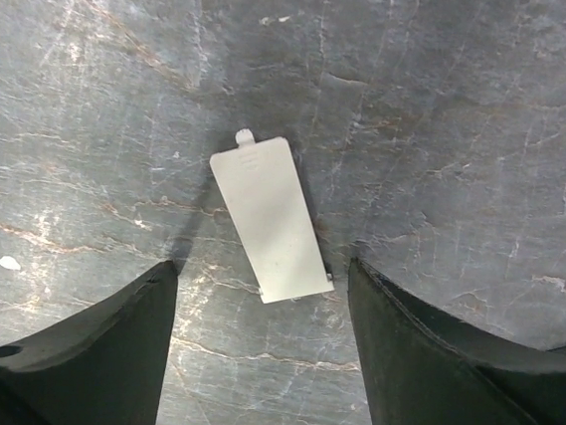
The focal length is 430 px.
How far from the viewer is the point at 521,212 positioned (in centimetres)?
14.0

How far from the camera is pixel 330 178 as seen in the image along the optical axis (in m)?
0.133

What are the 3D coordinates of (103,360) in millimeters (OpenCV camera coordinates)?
(-35, 29, 81)

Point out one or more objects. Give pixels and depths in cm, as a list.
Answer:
- white battery cover (272,224): 14.2 cm
- table (85,109): 12.0 cm

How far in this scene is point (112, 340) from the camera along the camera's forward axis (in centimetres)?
8.6

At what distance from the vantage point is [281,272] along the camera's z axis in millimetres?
153

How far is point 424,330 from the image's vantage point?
3.35 inches

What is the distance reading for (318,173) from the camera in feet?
0.433

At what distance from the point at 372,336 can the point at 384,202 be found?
0.043 m

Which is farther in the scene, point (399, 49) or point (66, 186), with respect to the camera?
point (66, 186)

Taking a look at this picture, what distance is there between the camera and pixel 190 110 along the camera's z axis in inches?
4.76

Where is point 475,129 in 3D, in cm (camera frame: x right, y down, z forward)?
(5.5, -2.3, 12.4)

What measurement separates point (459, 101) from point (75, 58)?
10.4 cm

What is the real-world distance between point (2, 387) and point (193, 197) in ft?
0.298

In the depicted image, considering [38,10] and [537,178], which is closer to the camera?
[38,10]

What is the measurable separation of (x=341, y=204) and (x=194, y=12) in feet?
0.230

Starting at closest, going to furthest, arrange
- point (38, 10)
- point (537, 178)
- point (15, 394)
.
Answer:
1. point (15, 394)
2. point (38, 10)
3. point (537, 178)

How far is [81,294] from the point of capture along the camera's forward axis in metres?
0.161
